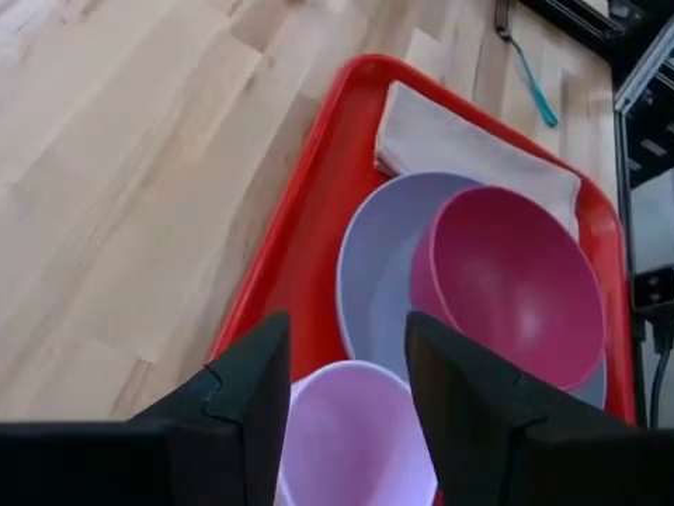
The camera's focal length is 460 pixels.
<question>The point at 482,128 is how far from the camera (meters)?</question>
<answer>0.495 meters</answer>
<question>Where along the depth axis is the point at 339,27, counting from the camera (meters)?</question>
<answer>0.489 meters</answer>
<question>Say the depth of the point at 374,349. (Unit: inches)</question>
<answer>13.5 inches</answer>
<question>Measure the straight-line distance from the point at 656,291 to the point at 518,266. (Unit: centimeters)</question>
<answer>19.6 centimeters</answer>
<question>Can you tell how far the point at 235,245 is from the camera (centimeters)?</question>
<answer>33.7 centimeters</answer>
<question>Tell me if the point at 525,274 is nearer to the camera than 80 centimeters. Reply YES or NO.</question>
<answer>YES</answer>
